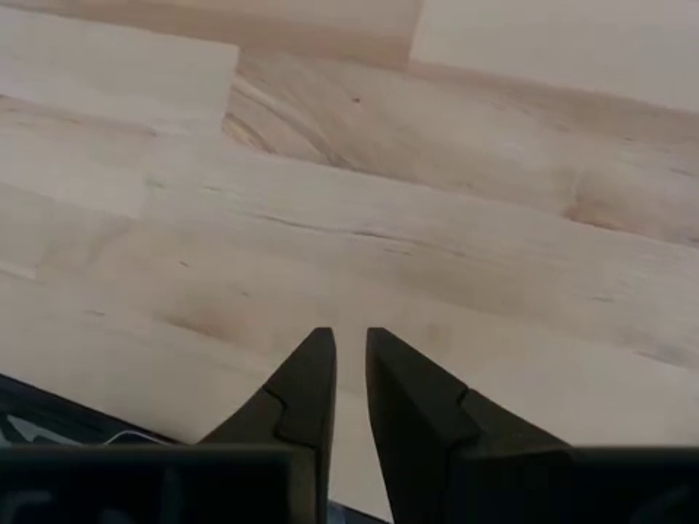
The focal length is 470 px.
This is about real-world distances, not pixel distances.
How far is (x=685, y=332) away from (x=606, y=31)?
0.123m

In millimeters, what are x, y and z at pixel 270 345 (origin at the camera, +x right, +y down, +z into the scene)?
(-38, 40, 221)

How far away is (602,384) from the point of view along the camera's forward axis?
0.652ft

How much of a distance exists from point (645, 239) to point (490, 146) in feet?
0.232

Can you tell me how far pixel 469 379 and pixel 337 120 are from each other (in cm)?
12.8

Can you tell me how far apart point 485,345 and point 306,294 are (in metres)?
0.081

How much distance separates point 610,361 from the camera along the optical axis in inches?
7.79

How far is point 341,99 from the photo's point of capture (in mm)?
212

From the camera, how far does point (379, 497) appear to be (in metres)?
0.214

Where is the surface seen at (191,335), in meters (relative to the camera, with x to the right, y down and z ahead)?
(-0.078, 0.036, 0.227)

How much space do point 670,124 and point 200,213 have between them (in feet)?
0.662

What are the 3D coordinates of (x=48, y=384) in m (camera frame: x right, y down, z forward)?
(-0.164, 0.067, 0.243)

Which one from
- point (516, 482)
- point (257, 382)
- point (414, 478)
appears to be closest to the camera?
point (516, 482)

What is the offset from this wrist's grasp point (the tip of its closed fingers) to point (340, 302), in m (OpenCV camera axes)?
(-0.006, -0.001, 0.105)

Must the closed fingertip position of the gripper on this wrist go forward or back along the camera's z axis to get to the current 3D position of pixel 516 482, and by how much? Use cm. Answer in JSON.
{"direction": "back", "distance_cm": 6.0}

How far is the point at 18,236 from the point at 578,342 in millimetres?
282

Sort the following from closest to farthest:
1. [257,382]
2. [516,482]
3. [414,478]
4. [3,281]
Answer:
1. [516,482]
2. [414,478]
3. [257,382]
4. [3,281]

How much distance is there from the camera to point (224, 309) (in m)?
0.224

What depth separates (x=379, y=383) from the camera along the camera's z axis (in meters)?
0.095

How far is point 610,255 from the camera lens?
19.7 centimetres

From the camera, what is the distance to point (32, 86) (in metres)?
0.238

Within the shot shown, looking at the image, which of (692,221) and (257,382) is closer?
(692,221)

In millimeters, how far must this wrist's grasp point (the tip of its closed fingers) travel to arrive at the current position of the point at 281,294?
115

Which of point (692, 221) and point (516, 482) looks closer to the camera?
point (516, 482)

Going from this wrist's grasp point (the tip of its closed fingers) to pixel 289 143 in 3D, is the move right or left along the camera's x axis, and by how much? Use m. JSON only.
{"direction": "left", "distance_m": 0.030}

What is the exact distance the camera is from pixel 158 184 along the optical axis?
0.749ft

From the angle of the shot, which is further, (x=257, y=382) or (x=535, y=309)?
(x=257, y=382)
